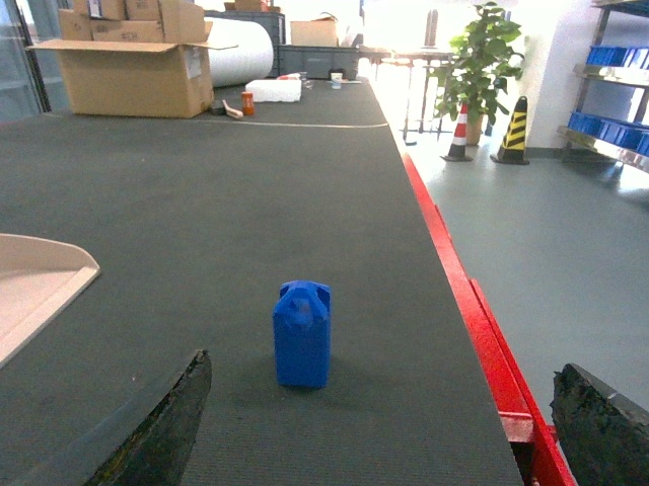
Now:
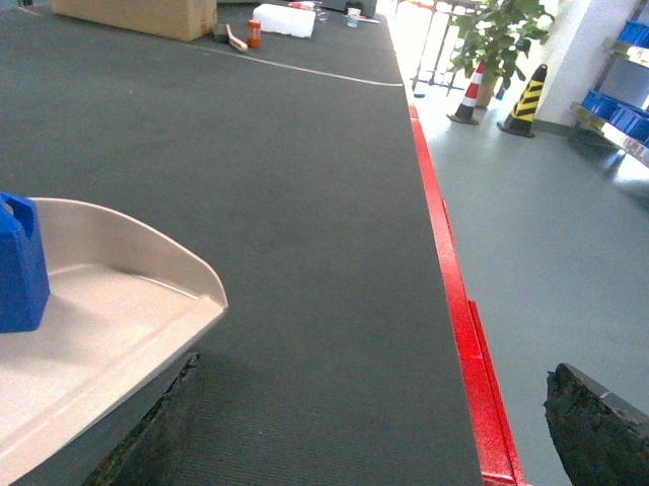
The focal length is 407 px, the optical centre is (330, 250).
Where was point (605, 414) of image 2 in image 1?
on the gripper
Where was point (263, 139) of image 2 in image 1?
[263, 180]
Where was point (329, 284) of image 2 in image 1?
[335, 280]
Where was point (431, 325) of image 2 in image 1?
[435, 301]
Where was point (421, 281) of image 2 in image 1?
[422, 269]
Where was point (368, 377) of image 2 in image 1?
[379, 345]
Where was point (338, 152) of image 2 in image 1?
[333, 182]
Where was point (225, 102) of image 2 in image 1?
[227, 157]
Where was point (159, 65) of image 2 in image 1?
[166, 138]
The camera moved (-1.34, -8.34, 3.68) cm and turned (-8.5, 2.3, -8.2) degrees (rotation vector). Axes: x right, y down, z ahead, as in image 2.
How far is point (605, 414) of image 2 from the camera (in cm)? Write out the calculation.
Same point in image 1: it moves with the camera, so can't triangulate
Estimated depth ≈ 8.9 cm
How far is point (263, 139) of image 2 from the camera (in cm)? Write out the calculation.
Same point in image 1: (263, 180)
Lens distortion: small
With the camera's turn undone = (263, 180) rotated by (8.5, -2.3, 8.2) degrees = (259, 105)
Disparity in y = 105 - 139 = -34 px
Pixels from centre = 105 - 250 = -145 px
Depth = (focal length × move down - pixels from centre × move ahead) / disparity = (407 × (-8.34) - (-145) × 3.68) / (-34) = (-3394.38 - (-533.6)) / (-34) = -2860.78 / (-34) = 84.1 cm
